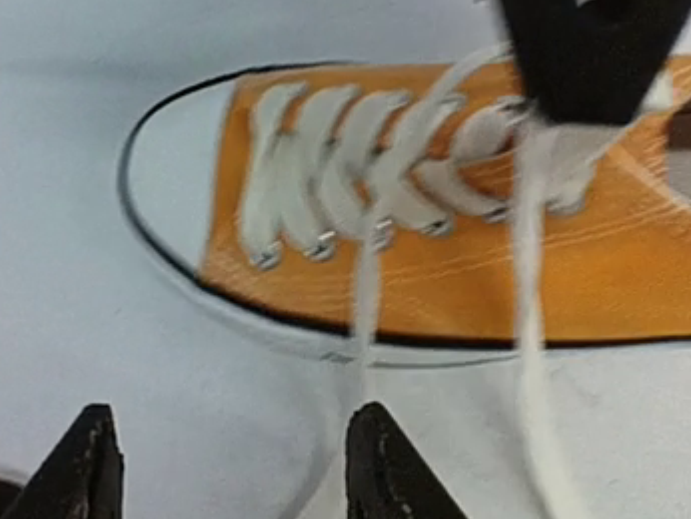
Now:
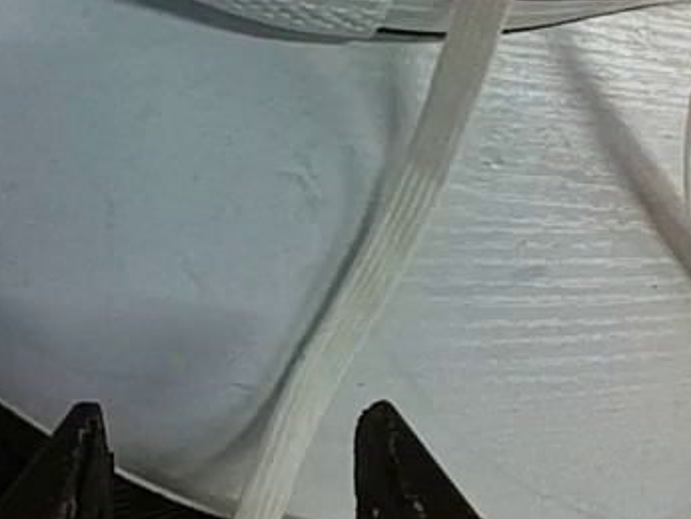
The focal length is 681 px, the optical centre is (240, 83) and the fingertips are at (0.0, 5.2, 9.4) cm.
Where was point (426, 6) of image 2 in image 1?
[340, 343]
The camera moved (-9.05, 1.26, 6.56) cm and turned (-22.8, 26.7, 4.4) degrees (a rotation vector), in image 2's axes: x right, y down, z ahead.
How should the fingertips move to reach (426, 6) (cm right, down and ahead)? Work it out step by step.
In image 1: (340, 343)
Lens distortion: large, but it mostly cancels out here
Without the rotation = (340, 343) rotated by (22.8, -26.7, -4.4) degrees = (23, 64)
Disparity in x = 23 - 426 = -403 px
Pixels from centre = 23 - 240 = -217 px
Depth = (focal length * move right - pixels from centre * move ahead) / disparity = (681 * (-9.05) - (-217) * 6.56) / (-403) = (-6163.05 - (-1423.52)) / (-403) = -4739.53 / (-403) = 11.8 cm
Right of the camera = (x - centre x) * depth / focal length = (426 - 240) * 11.8 / 681 = 3.2 cm
Down from the camera = (y - centre y) * depth / focal length = (6 - 83) * 11.8 / 681 = -1.3 cm
From the fingertips = (right, down, depth) - fingertips = (3.2, -1.3, 11.8) - (0.0, 5.2, 9.4) = (3.2, -6.5, 2.4) cm
Between the fingers? no
